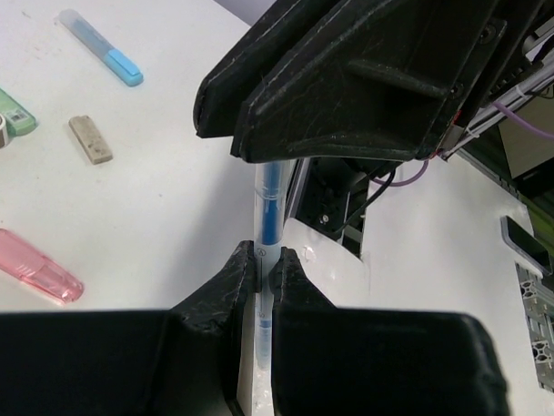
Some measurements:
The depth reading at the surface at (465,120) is 13 cm.
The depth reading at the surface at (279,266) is 12 cm.
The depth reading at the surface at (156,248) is 36 cm.
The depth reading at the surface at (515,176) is 303 cm.
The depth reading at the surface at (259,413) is 33 cm.
